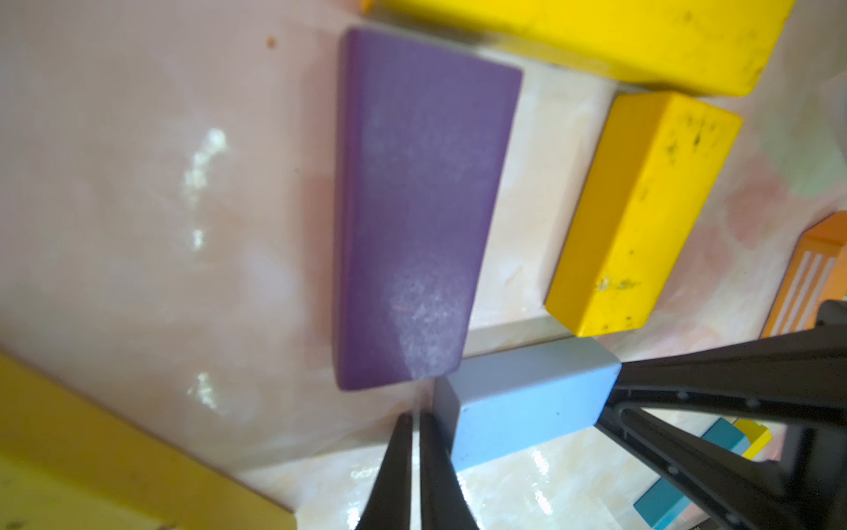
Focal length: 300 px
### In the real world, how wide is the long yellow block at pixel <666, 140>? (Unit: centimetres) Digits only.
3.2

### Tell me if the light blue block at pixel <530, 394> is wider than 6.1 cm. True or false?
False.

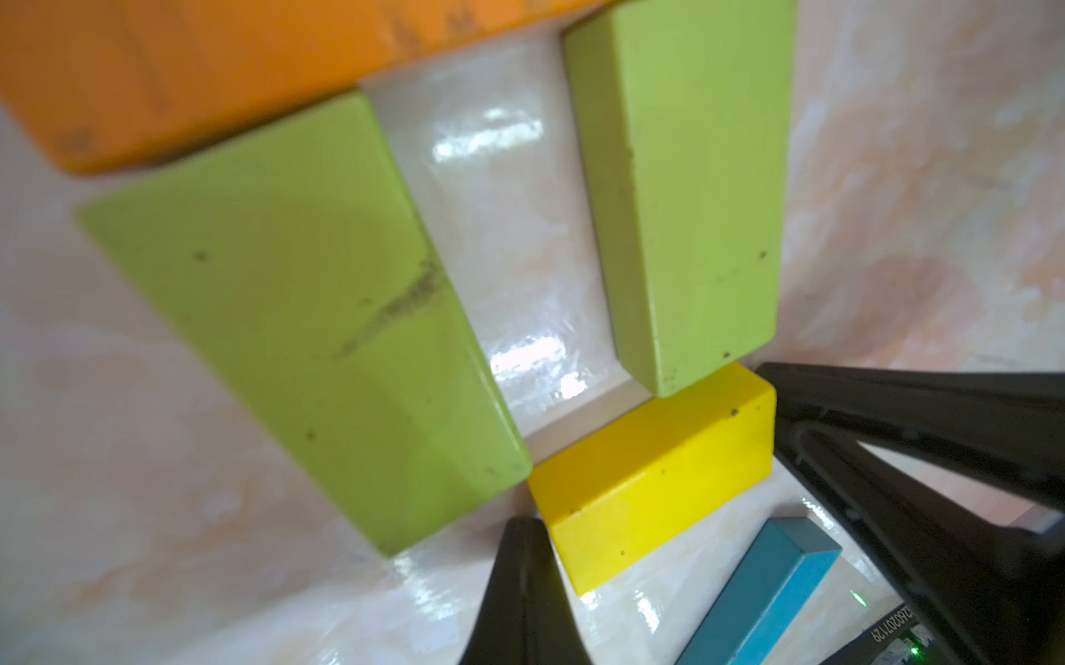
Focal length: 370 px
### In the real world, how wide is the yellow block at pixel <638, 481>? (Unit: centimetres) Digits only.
3.1

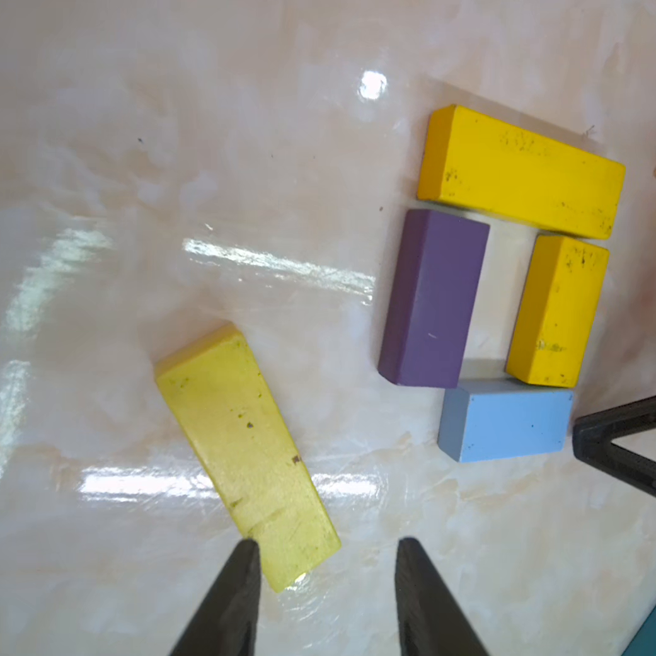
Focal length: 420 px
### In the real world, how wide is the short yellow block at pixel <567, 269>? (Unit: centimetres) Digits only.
3.3

